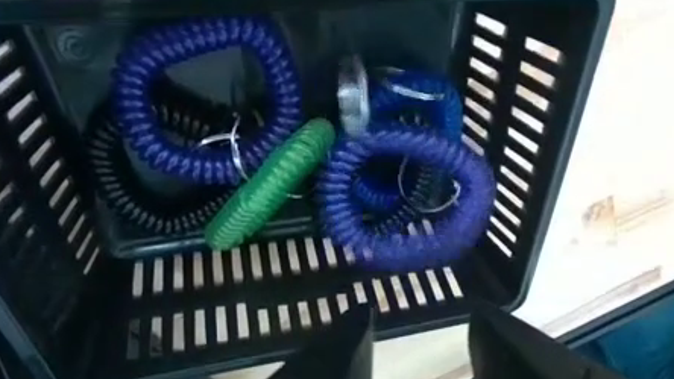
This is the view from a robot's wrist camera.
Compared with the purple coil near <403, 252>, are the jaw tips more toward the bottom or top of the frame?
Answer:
bottom
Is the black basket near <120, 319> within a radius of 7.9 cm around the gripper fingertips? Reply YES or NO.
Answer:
NO
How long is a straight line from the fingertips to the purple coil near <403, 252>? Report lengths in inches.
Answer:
approximately 2.2 in
